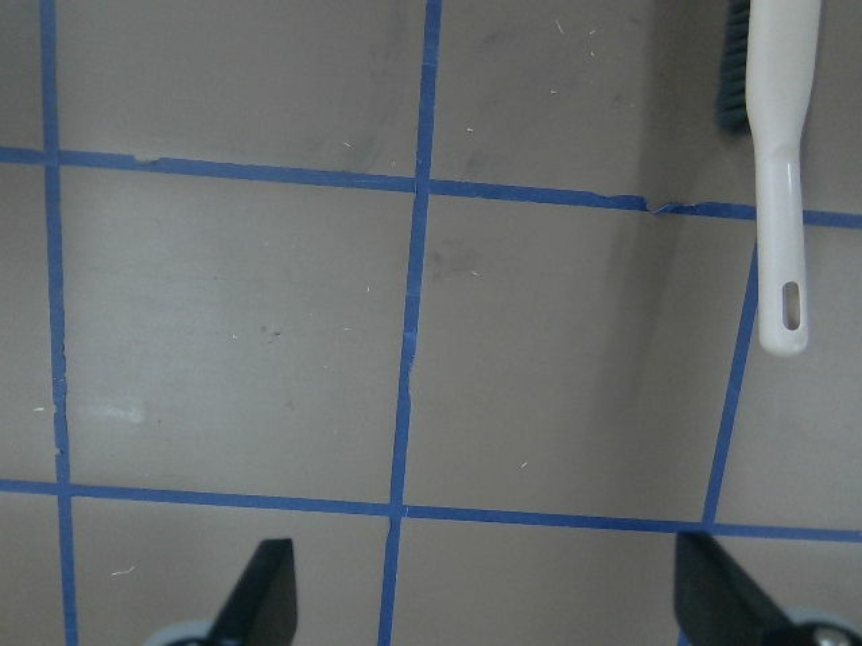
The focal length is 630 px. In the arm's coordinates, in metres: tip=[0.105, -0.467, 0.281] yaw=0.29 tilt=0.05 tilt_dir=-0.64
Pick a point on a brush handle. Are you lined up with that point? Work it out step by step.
Brush handle: at (783, 26)
Going straight down, the gripper lands at: (441, 348)
Gap right in the picture ≈ 0.195 m
Gap up in the picture ≈ 0.193 m
Picture right, in the arm's axes = (cos(yaw), sin(yaw)) = (cos(0.29), sin(0.29)) = (0.958, 0.286)
Picture up, in the arm's axes = (-sin(yaw), cos(yaw)) = (-0.286, 0.958)
Move = gap right * picture right + gap up * picture up = 0.195 * (0.958, 0.286) + 0.193 * (-0.286, 0.958) = (0.132, 0.241) m
Goal = tip + move = (0.105, -0.467) + (0.132, 0.241) = (0.237, -0.226) m
Distance to move = sqrt(0.132^2 + 0.241^2) = 0.275 m
Lined up (within 0.02 m)? 0.275 >= 0.02, so no
